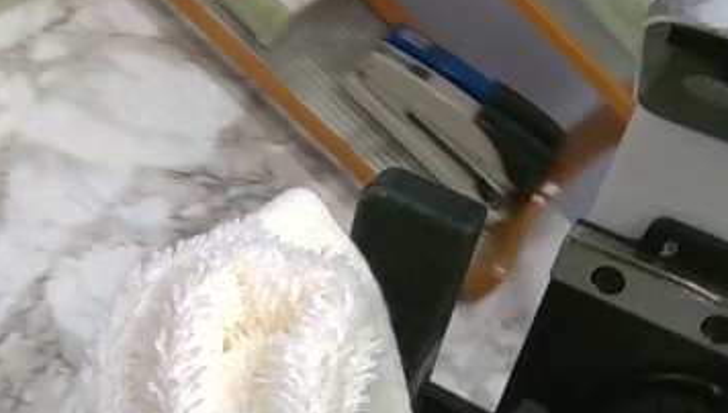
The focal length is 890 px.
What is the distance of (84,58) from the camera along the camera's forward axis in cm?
51.4

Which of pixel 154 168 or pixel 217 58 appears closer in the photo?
pixel 154 168

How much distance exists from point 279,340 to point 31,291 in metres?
0.341

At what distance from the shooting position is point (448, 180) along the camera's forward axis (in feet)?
2.096

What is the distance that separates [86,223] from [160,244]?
43mm

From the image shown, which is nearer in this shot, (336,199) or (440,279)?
(440,279)

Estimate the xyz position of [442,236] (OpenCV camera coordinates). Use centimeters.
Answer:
(1.3, 0.5, 15.4)

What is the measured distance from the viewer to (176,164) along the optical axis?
1.683 ft

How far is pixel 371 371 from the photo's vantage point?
11.3 centimetres

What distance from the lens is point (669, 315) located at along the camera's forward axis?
0.530 ft

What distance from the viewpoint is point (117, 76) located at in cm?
52.1

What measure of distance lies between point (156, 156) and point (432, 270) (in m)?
0.375

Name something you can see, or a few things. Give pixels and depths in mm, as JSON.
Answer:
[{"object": "cream-white towel", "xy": [221, 407], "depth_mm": 97}]

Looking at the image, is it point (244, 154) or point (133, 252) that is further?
point (244, 154)

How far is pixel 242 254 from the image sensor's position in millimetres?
112

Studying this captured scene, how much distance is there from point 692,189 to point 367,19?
0.562m

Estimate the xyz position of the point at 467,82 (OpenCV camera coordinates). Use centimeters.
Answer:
(6.9, -8.4, 63.6)

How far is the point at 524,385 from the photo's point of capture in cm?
18.6
